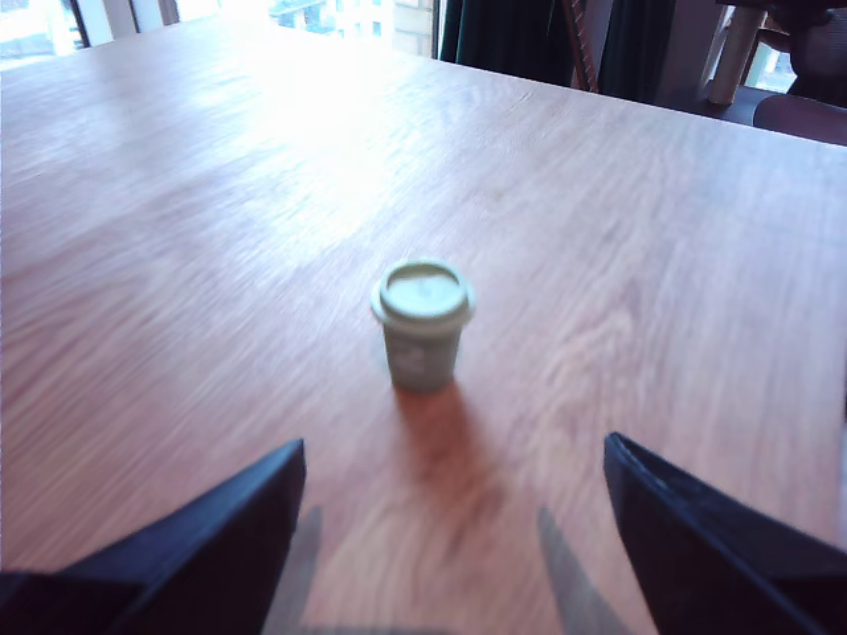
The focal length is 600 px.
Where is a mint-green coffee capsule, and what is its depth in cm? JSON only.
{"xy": [424, 324], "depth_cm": 20.0}
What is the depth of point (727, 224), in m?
0.330
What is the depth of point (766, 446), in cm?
21.2
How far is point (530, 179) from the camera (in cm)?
36.7
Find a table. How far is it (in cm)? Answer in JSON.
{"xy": [199, 199], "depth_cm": 33.8}
